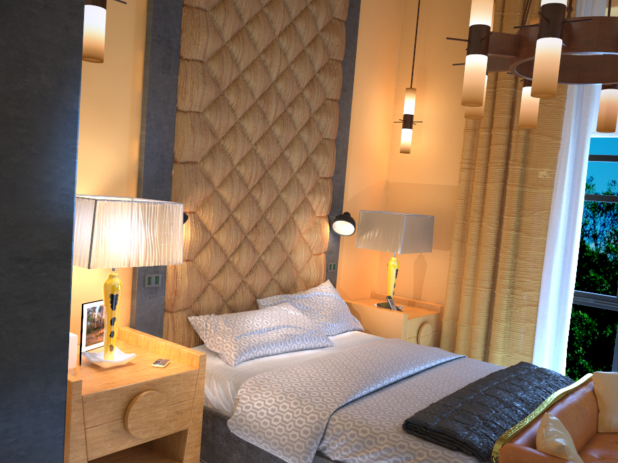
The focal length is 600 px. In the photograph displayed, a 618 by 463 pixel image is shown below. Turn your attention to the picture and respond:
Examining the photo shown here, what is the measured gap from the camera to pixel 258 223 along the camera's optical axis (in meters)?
4.02

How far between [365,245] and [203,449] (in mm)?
2072

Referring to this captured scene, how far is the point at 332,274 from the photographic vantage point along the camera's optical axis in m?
4.77

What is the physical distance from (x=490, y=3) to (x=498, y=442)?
1770 millimetres

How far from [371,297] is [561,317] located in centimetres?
164

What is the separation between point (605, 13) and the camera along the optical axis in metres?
4.32

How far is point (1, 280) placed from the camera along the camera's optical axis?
5.23ft

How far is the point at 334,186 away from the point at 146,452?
2452 millimetres

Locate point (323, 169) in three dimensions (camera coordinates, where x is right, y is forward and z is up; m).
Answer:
(0.11, 4.48, 0.47)

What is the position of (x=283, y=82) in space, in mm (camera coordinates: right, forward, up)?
(-169, 4045, 1006)

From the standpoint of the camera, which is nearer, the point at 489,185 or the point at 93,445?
the point at 93,445

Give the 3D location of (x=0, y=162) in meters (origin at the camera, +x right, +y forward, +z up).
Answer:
(-0.80, 1.56, 0.18)

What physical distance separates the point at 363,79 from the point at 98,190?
2.55 m

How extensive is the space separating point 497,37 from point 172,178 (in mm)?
1922

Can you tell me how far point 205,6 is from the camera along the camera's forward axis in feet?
11.4

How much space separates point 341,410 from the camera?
9.03ft

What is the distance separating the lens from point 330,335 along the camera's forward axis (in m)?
4.11

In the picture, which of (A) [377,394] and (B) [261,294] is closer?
(A) [377,394]

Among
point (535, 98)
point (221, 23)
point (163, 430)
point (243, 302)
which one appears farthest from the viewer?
point (243, 302)

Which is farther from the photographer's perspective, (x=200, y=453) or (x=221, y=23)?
(x=221, y=23)

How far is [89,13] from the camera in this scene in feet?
7.57

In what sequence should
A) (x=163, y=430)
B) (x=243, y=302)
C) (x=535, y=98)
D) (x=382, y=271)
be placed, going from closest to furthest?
(x=163, y=430)
(x=535, y=98)
(x=243, y=302)
(x=382, y=271)

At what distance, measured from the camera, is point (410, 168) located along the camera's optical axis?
204 inches
